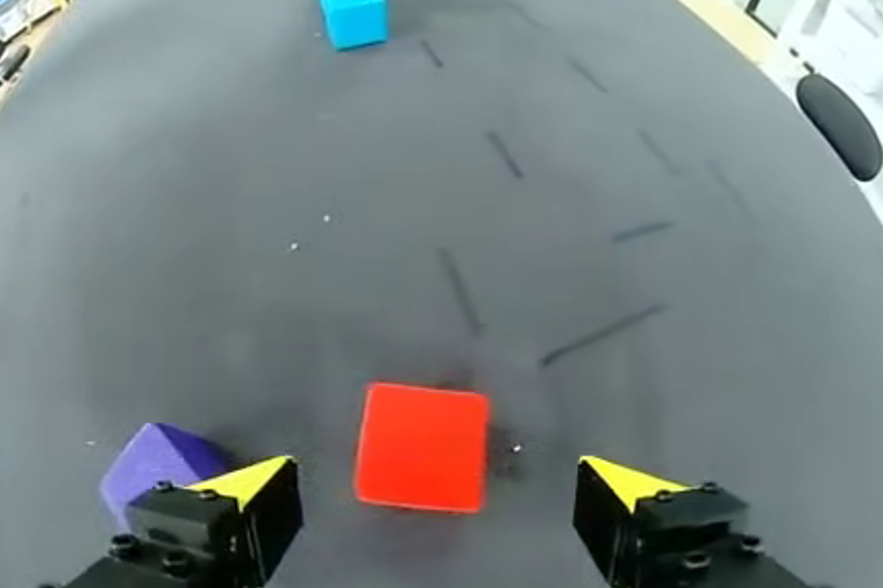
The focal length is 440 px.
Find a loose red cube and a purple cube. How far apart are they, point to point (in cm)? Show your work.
Loose red cube: at (421, 444), depth ≈ 10.2 cm
Purple cube: at (155, 463), depth ≈ 9.2 cm
Offset across the image ≈ 7.3 cm
Depth offset = 10.2 - 9.2 = 1.0 cm
Straight-line distance = √(offset across the image² + depth offset²) = √(7.3² + 1.0²) = 7.4 cm
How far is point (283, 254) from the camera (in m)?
0.157
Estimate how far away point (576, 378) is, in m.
0.143
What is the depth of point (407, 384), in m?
0.139
